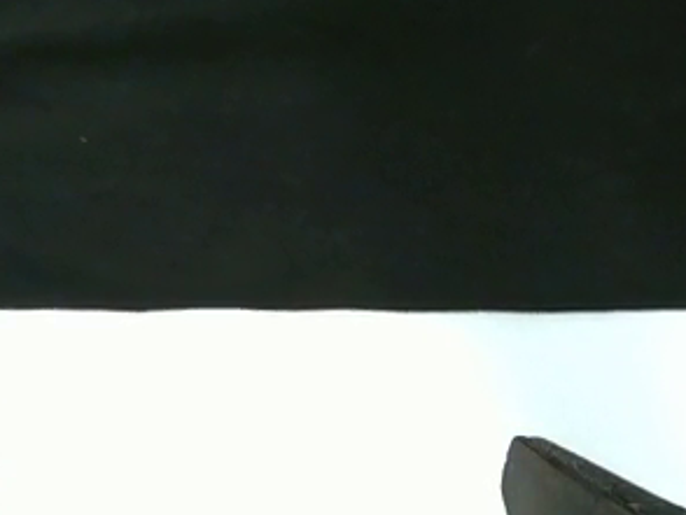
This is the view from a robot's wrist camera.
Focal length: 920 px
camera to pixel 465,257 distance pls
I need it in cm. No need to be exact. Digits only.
21
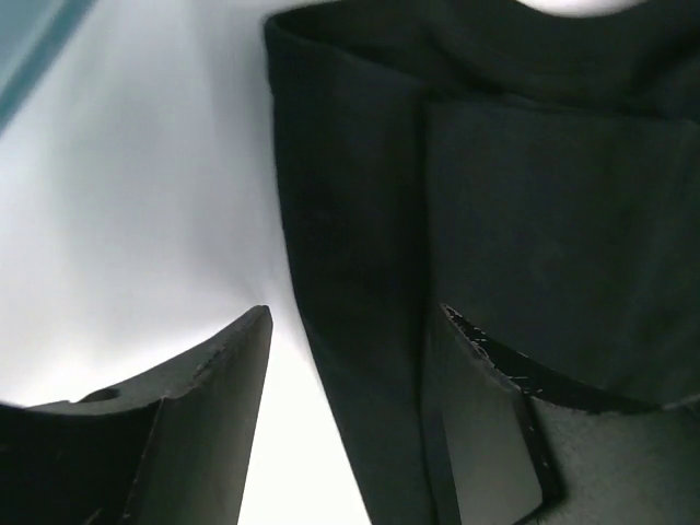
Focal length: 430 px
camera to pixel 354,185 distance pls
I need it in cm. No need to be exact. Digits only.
15
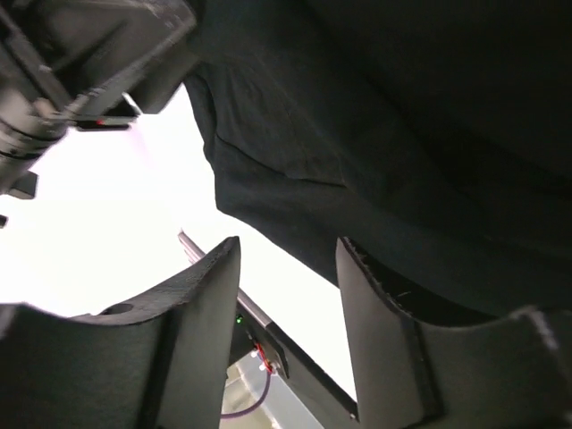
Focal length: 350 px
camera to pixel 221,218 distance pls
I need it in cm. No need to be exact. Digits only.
45
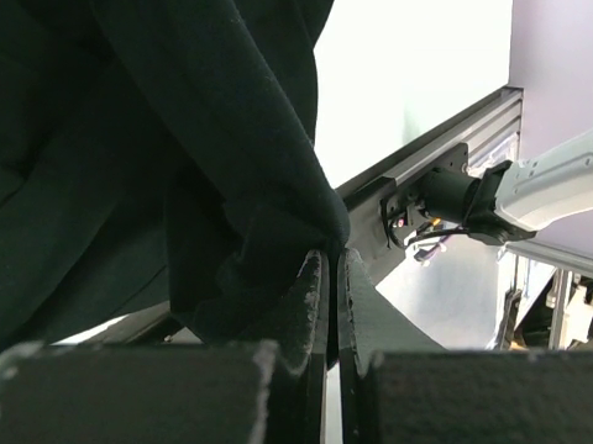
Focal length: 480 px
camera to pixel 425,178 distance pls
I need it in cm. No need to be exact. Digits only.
59
